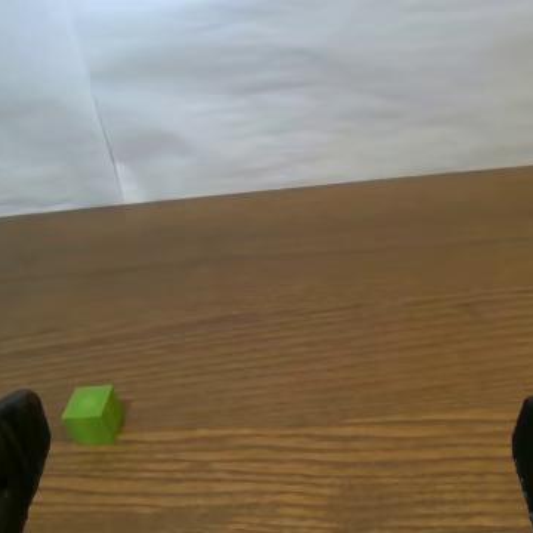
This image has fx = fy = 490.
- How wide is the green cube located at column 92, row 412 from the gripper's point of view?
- About 4 centimeters
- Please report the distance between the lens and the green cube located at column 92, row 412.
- About 32 centimeters
